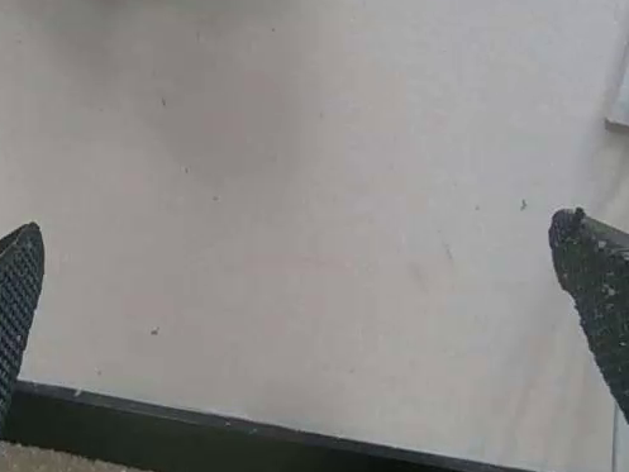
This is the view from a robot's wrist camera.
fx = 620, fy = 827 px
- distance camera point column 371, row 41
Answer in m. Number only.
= 0.427
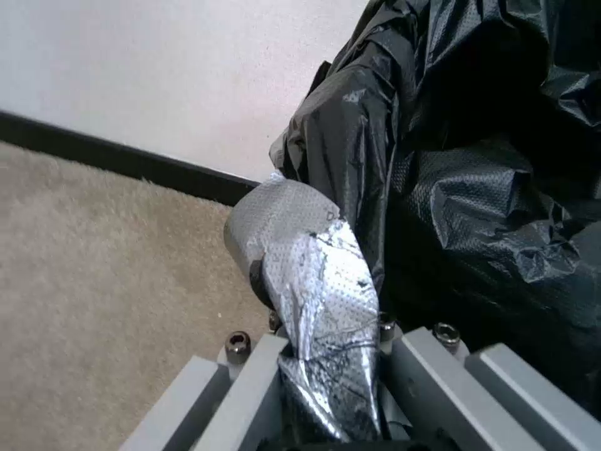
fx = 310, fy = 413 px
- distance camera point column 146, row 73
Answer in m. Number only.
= 0.468
